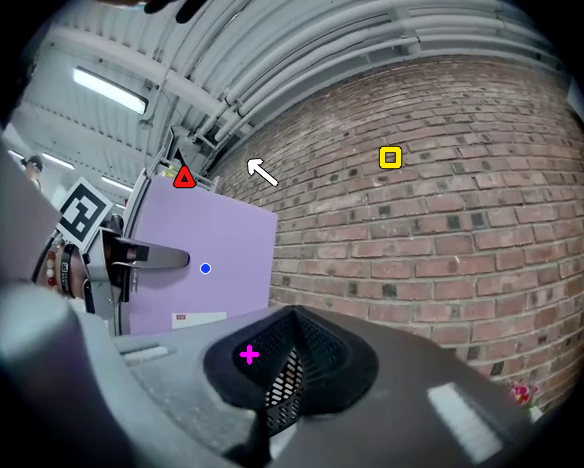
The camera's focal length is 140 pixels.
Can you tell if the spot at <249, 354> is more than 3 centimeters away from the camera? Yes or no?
Yes
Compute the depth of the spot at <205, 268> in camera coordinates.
21.0 centimeters
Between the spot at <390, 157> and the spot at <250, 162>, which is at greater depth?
The spot at <250, 162>
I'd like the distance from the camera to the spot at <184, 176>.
64.7 centimeters
